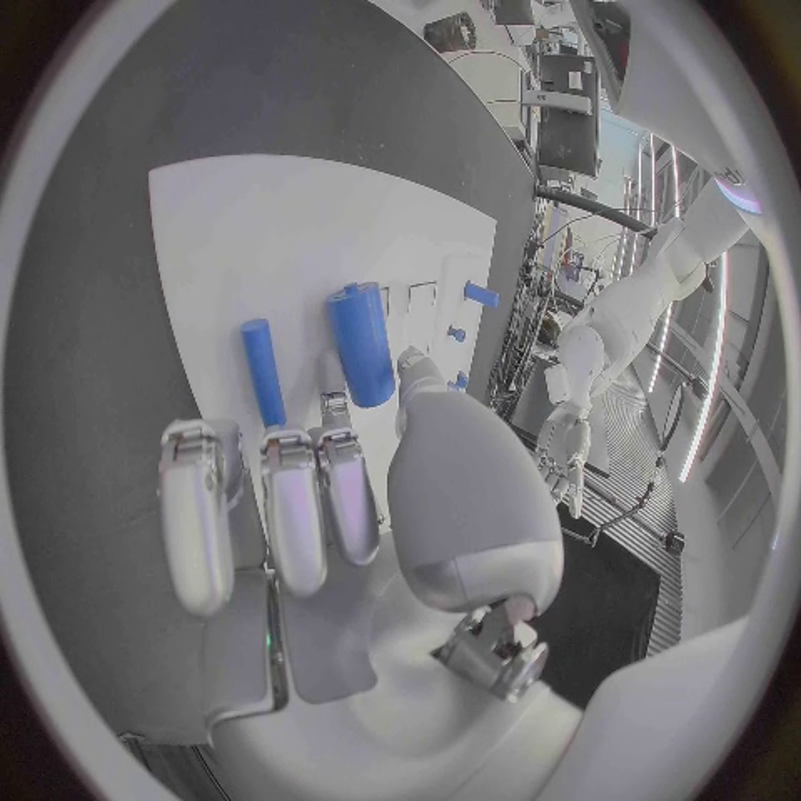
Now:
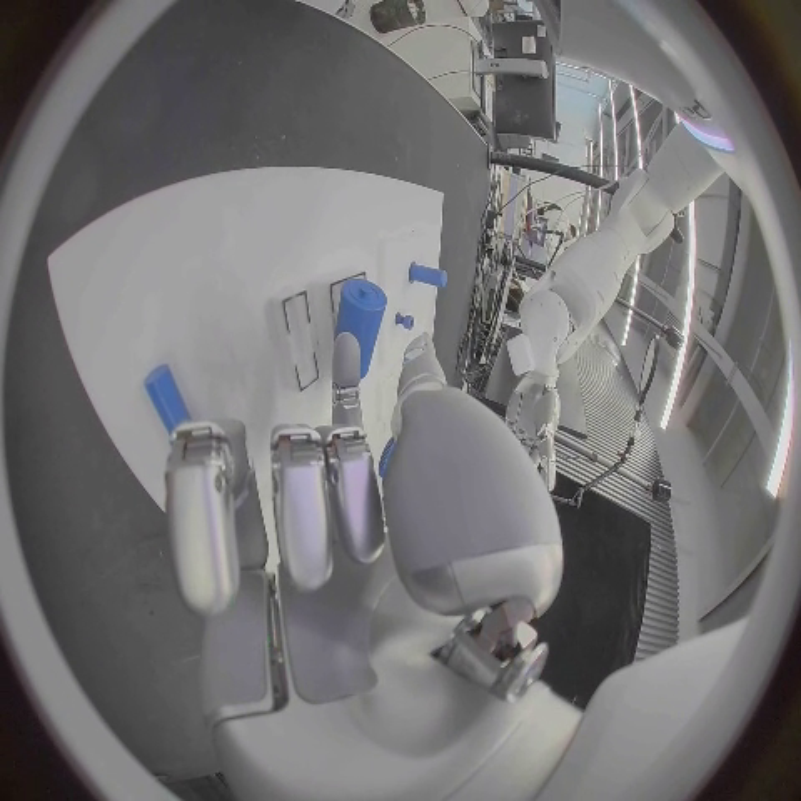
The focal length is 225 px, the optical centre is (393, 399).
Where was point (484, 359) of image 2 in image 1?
[514, 386]
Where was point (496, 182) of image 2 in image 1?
[540, 215]
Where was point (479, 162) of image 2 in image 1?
[526, 193]
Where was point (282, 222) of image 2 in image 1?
[374, 220]
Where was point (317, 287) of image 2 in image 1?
[399, 287]
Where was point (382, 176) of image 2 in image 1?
[452, 197]
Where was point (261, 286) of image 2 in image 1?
[350, 272]
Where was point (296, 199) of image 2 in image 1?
[386, 203]
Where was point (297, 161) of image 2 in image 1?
[390, 169]
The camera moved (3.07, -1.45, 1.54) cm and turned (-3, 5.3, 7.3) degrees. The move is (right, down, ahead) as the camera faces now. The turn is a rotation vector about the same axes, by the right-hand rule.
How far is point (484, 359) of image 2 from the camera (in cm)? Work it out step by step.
In image 1: (514, 386)
Lens distortion: too large to triangulate
Depth by eye ≈ 84.8 cm
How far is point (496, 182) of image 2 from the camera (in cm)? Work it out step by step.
In image 1: (540, 215)
Lens distortion: too large to triangulate
Depth by eye ≈ 50.2 cm
